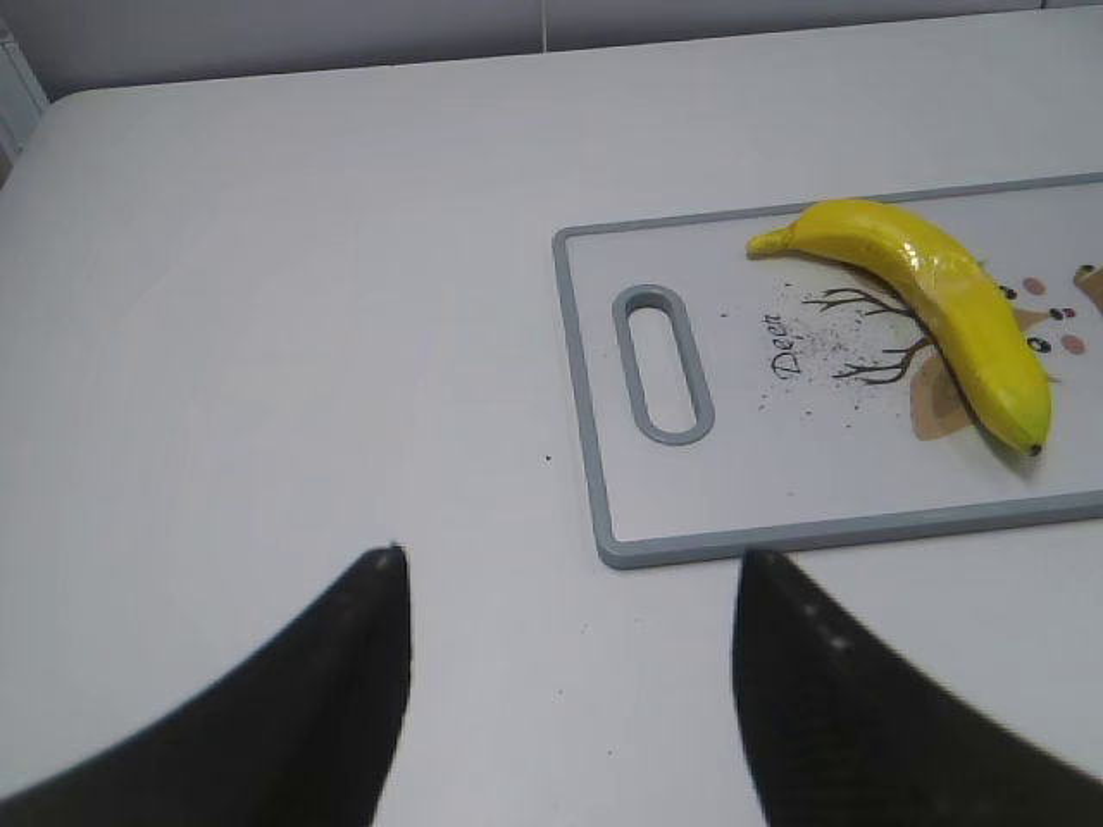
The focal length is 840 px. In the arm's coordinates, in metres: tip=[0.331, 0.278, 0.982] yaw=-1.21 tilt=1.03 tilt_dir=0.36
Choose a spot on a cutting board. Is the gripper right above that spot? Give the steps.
Cutting board: at (595, 414)
Going straight down, the gripper lands: below the image
Gap right in the image ≈ 0.016 m
Gap up in the image ≈ 0.207 m
Image right, in the arm's axes = (cos(yaw), sin(yaw)) = (cos(-1.21), sin(-1.21)) = (0.353, -0.936)
Image up, in the arm's axes = (-sin(yaw), cos(yaw)) = (0.936, 0.353)
Move = gap right × image right + gap up × image up = 0.016 × (0.353, -0.936) + 0.207 × (0.936, 0.353) = (0.199, 0.058) m
Target = tip + move = (0.331, 0.278) + (0.199, 0.058) = (0.530, 0.336) m
Length of the move = √(0.199² + 0.058²) = 0.207 m
Lined up (within 0.02 m)? 0.207 ≥ 0.02, so no
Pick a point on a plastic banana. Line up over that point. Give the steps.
Plastic banana: at (940, 309)
Going straight down, the gripper lands: below the image
Gap right in the image ≈ 0.191 m
Gap up in the image ≈ 0.254 m
Image right, in the arm's axes = (cos(yaw), sin(yaw)) = (cos(-1.21), sin(-1.21)) = (0.353, -0.936)
Image up, in the arm's axes = (-sin(yaw), cos(yaw)) = (0.936, 0.353)
Move = gap right × image right + gap up × image up = 0.191 × (0.353, -0.936) + 0.254 × (0.936, 0.353) = (0.305, -0.089) m
Target = tip + move = (0.331, 0.278) + (0.305, -0.089) = (0.636, 0.189) m
Length of the move = √(0.305² + (-0.089)²) = 0.318 m
Lined up before moving (within 0.02 m)? 0.318 ≥ 0.02, so no
